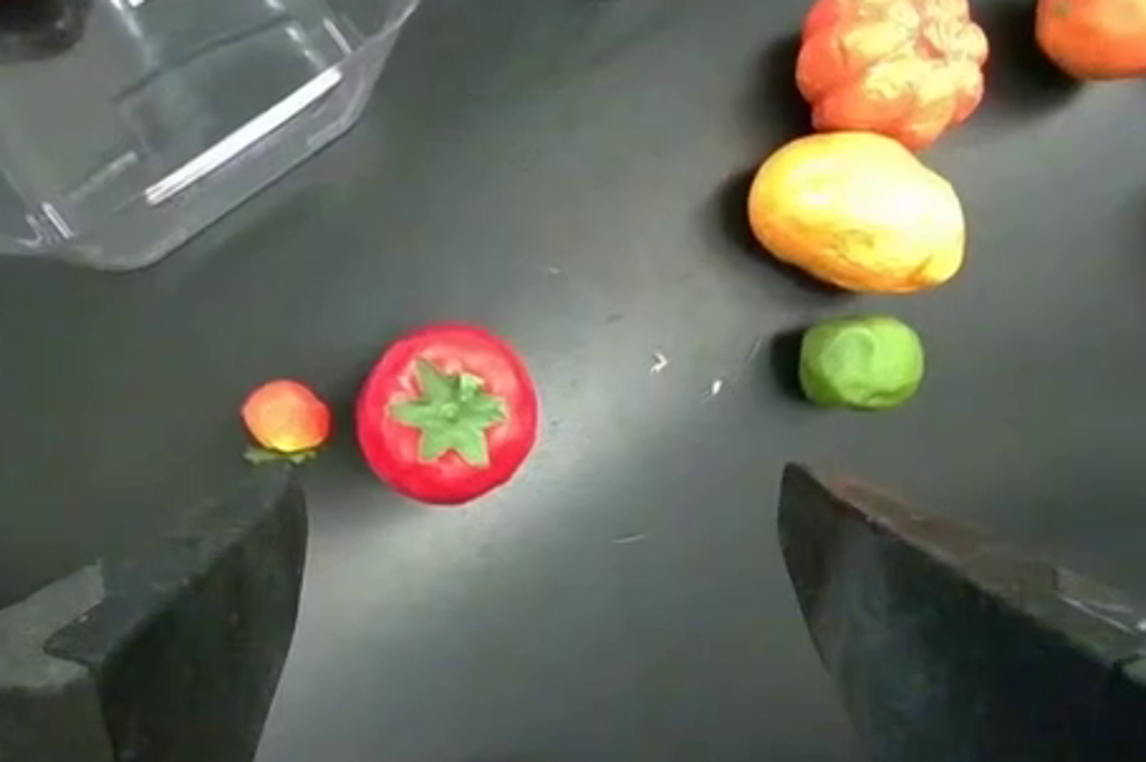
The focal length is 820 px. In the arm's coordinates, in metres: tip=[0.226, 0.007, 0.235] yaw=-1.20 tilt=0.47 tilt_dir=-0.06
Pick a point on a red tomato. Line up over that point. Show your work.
Red tomato: pixel (448, 417)
Spot straight below the gripper: (395, 447)
Error right in the picture ~ 0.018 m
Error up in the picture ~ 0.011 m
Picture right, in the arm's axes = (cos(yaw), sin(yaw)) = (cos(-1.20), sin(-1.20)) = (0.362, -0.932)
Picture up, in the arm's axes = (-sin(yaw), cos(yaw)) = (0.932, 0.362)
Move = error right * picture right + error up * picture up = 0.018 * (0.362, -0.932) + 0.011 * (0.932, 0.362) = (0.017, -0.013) m
New position = tip + move = (0.226, 0.007) + (0.017, -0.013) = (0.243, -0.006) m
Distance to move = sqrt(0.017**2 + (-0.013)**2) = 0.021 m
Lined up to begin with (within 0.02 m)? 0.021 >= 0.02, so no
